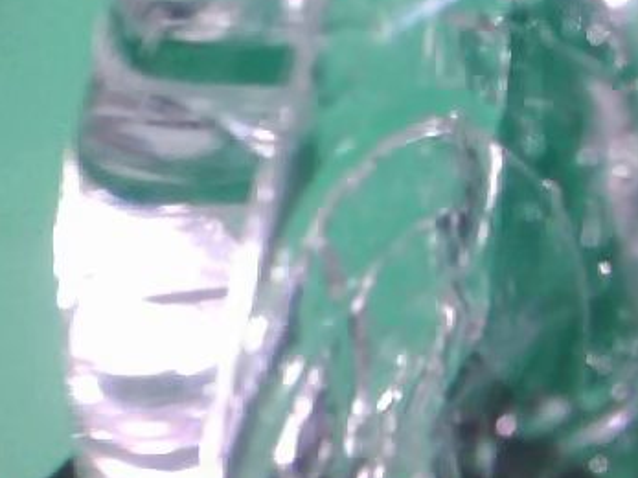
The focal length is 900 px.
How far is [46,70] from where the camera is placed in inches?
8.36

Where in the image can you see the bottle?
(374, 254)

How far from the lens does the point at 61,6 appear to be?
209 mm

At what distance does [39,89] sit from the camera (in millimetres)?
213

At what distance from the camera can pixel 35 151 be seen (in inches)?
8.66

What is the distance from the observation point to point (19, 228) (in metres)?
0.23
